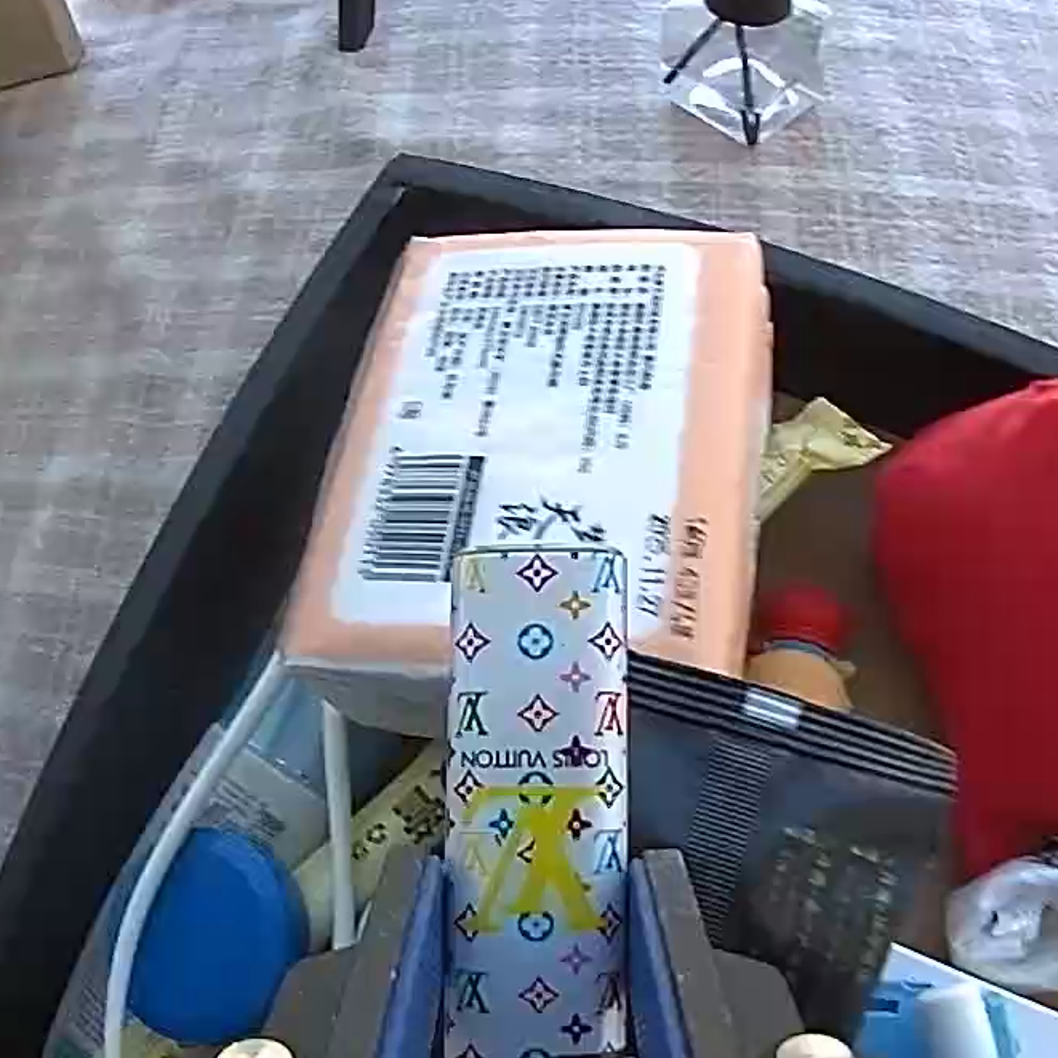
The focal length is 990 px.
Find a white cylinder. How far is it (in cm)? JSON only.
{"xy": [538, 818], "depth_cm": 12.2}
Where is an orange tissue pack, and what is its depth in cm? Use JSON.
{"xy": [546, 416], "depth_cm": 19.4}
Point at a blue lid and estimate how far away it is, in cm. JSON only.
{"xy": [210, 914], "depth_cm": 20.4}
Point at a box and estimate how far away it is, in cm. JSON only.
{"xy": [223, 456], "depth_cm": 24.3}
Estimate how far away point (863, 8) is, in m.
0.335
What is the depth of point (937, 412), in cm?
24.3
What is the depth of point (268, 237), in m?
0.323
